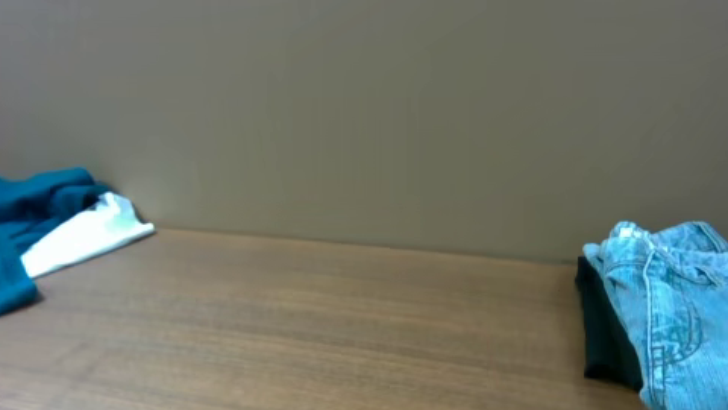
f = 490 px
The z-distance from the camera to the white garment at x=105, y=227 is 26.3 in.
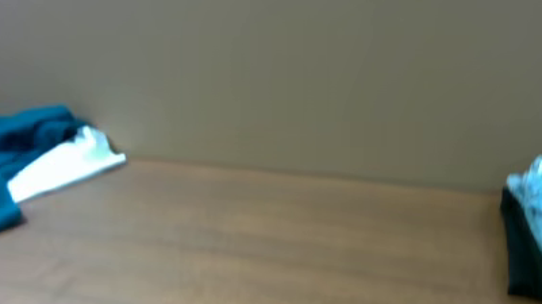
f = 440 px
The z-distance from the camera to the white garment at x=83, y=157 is 26.4 in.
